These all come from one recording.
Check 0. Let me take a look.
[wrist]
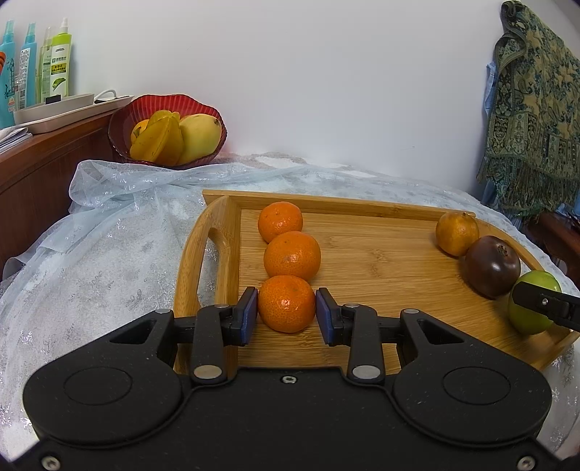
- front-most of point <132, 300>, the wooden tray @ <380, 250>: Point <132, 300>.
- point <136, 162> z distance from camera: 0.36 m.
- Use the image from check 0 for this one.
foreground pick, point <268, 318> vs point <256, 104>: Point <268, 318>.
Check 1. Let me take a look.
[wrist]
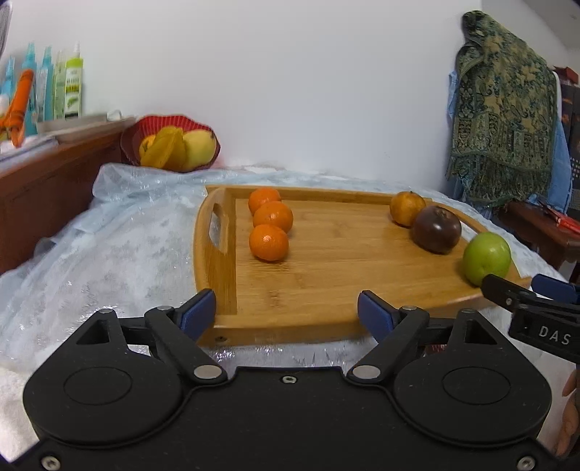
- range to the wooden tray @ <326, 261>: 0.26 m.
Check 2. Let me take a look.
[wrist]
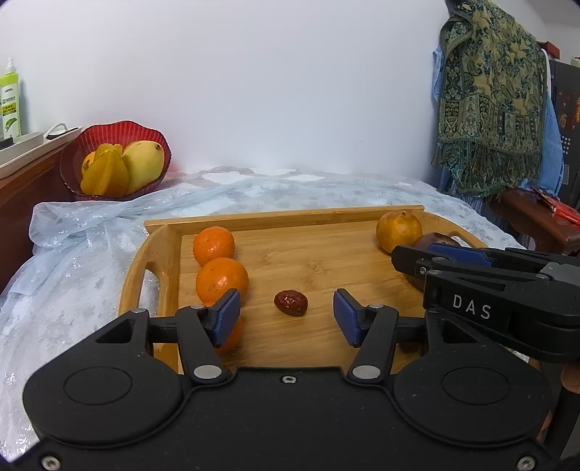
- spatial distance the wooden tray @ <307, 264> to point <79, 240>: 0.28 m.
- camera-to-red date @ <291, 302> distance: 0.20 m.
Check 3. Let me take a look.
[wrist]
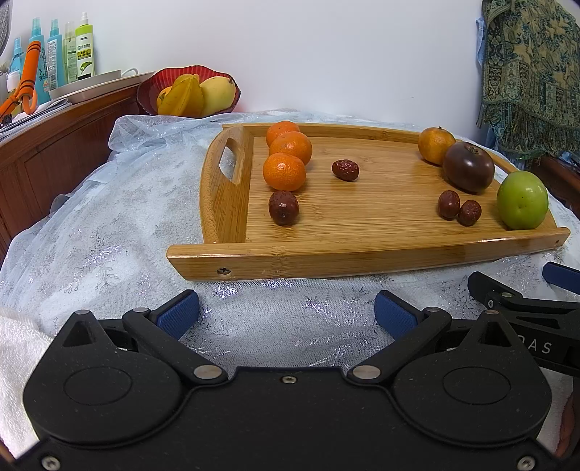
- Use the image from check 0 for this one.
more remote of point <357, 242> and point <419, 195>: Point <419, 195>.
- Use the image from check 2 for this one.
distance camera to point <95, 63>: 0.40 m.
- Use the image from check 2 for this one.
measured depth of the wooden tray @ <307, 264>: 0.27 m.
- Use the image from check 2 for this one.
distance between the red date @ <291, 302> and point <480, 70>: 0.76 m.
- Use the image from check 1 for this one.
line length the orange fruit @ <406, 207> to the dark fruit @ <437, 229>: 0.06 m.
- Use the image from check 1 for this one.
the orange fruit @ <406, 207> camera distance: 0.34 m.
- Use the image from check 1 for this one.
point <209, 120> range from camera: 0.64 m.
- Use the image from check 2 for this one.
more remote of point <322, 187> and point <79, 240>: Point <322, 187>.
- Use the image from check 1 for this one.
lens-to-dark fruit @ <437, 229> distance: 0.28 m.
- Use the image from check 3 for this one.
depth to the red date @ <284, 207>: 0.19 m.
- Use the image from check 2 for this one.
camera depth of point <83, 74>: 0.41 m.
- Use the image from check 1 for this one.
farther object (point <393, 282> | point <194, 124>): Point <194, 124>.
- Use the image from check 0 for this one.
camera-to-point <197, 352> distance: 0.07 m.
